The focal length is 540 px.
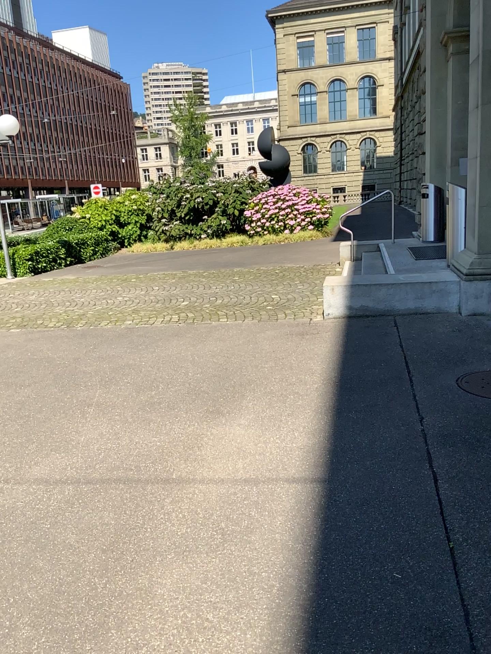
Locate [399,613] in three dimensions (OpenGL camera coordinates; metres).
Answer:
(0.56, -1.07, -1.97)

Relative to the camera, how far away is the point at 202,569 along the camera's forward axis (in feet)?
7.52

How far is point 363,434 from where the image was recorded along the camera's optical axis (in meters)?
3.39

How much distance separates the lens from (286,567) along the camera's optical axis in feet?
7.43

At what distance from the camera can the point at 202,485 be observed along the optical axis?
2979 mm

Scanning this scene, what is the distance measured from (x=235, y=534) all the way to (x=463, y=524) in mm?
1030

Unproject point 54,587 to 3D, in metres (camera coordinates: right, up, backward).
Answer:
(-0.78, -1.10, -2.23)

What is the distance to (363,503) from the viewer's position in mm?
2658

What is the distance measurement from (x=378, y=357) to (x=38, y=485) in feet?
9.71

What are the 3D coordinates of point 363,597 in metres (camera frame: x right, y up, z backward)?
(0.45, -1.05, -2.06)

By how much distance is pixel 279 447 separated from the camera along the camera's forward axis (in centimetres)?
334

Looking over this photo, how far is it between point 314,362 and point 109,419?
1.85 metres

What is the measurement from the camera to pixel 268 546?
240 centimetres

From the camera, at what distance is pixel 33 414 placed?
4086 mm

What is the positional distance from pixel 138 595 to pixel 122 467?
3.66 feet

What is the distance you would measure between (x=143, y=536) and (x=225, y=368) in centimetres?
247

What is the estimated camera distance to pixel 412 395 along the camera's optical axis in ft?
12.9

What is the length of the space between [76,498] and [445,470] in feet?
6.49
